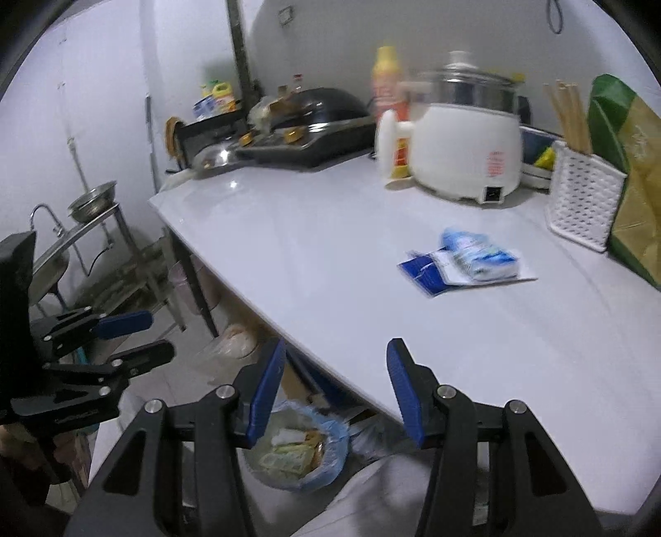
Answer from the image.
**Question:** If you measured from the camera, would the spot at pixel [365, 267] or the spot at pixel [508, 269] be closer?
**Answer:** the spot at pixel [508, 269]

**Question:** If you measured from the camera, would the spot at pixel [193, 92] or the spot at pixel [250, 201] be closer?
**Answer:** the spot at pixel [250, 201]

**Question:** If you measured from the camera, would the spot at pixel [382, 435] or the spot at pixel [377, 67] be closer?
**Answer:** the spot at pixel [377, 67]

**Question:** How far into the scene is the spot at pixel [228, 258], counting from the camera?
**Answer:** 0.277 meters

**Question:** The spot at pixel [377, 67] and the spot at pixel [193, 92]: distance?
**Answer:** 1.127 meters

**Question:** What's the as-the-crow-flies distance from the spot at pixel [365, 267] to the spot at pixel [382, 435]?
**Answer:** 0.456 meters

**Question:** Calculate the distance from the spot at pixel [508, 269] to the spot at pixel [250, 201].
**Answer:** 0.395 meters

